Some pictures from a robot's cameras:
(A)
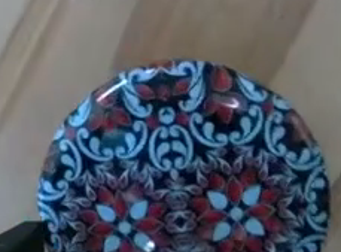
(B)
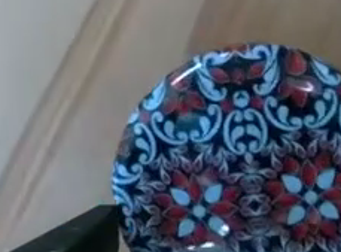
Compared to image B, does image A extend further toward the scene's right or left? right
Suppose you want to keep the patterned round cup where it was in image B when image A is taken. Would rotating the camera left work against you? no
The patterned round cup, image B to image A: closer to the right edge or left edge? left edge
